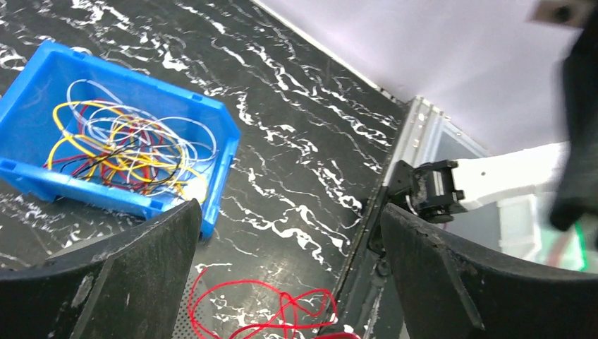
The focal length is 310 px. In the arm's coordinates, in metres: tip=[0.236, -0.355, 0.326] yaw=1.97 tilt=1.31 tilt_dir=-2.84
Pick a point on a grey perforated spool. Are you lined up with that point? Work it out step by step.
Grey perforated spool: pixel (204, 316)
Going straight down, the gripper lands at: (208, 271)
Error right in the picture ~ 0.002 m
Error up in the picture ~ -0.054 m
Picture right, in the arm's axes = (cos(yaw), sin(yaw)) = (cos(1.97), sin(1.97)) = (-0.389, 0.921)
Picture up, in the arm's axes = (-sin(yaw), cos(yaw)) = (-0.921, -0.389)
Move = error right * picture right + error up * picture up = 0.002 * (-0.389, 0.921) + (-0.054) * (-0.921, -0.389) = (0.049, 0.023) m
New position = tip + move = (0.236, -0.355) + (0.049, 0.023) = (0.285, -0.332) m
Length of the move = sqrt(0.049**2 + 0.023**2) = 0.054 m
Lined up (within 0.02 m)? 0.054 >= 0.02, so no
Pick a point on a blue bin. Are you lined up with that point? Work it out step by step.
Blue bin: pixel (58, 65)
Going straight down, the gripper lands at: (208, 271)
Error right in the picture ~ -0.204 m
Error up in the picture ~ 0.208 m
Picture right, in the arm's axes = (cos(yaw), sin(yaw)) = (cos(1.97), sin(1.97)) = (-0.389, 0.921)
Picture up, in the arm's axes = (-sin(yaw), cos(yaw)) = (-0.921, -0.389)
Move = error right * picture right + error up * picture up = -0.204 * (-0.389, 0.921) + 0.208 * (-0.921, -0.389) = (-0.112, -0.269) m
New position = tip + move = (0.236, -0.355) + (-0.112, -0.269) = (0.124, -0.624) m
Length of the move = sqrt((-0.112)**2 + (-0.269)**2) = 0.291 m
Lined up (within 0.02 m)? 0.291 >= 0.02, so no
